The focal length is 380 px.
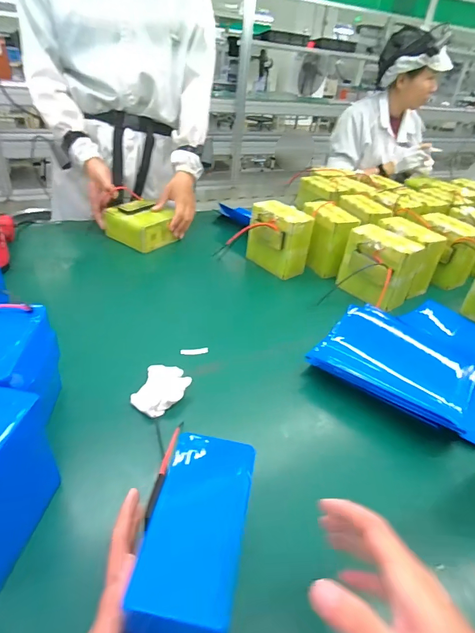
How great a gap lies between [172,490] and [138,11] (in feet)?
3.512

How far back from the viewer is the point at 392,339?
72.8 cm

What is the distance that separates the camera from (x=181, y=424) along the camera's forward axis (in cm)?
53.9

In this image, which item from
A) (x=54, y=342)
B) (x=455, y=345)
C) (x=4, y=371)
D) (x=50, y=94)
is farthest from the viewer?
(x=50, y=94)

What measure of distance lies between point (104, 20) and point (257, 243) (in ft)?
2.073

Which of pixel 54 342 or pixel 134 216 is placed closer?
pixel 54 342

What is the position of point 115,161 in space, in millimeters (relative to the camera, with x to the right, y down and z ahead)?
(-329, -418, 1027)

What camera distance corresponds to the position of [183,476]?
12.67 inches

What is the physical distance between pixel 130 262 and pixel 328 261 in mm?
462

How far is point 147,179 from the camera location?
107.7 cm

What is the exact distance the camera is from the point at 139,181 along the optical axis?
1.063 m

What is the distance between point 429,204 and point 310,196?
0.326 m

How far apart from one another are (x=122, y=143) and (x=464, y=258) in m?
0.918

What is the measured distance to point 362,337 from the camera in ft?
2.433

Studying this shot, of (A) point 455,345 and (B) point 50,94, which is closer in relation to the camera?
(A) point 455,345

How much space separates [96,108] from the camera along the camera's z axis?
0.978 m

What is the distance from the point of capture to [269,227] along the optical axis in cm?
86.9

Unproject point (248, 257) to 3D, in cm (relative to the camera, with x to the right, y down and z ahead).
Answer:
(2.9, -15.1, 97.8)

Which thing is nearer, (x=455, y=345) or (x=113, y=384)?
(x=113, y=384)

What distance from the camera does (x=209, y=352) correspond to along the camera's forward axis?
669 mm

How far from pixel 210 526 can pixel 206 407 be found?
27.1 cm

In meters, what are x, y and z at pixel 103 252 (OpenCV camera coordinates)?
(-0.318, -0.153, 0.905)

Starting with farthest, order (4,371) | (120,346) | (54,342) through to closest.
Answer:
1. (120,346)
2. (54,342)
3. (4,371)
